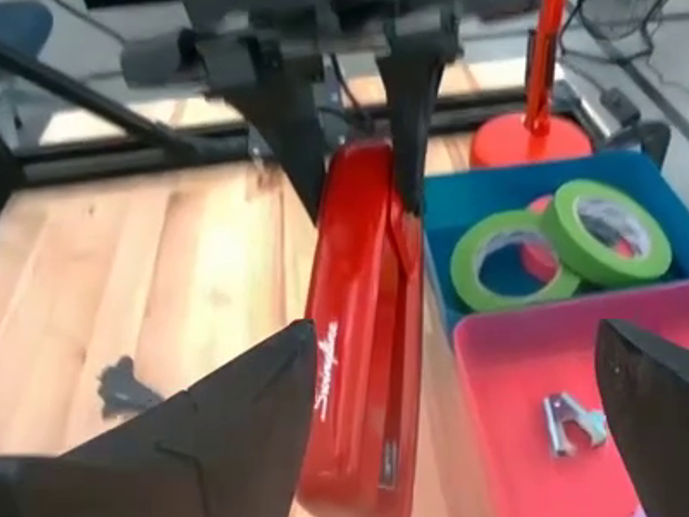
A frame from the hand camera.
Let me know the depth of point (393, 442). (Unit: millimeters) Approximately 226 mm.
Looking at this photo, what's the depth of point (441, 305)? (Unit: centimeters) Approximately 47.4 cm.
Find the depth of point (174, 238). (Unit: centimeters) Approximately 64.3 cm.
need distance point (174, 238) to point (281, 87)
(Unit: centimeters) Approximately 42.7 cm.
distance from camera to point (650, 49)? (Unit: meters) Approximately 2.515 m.
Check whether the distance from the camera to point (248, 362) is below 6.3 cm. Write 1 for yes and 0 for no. 0
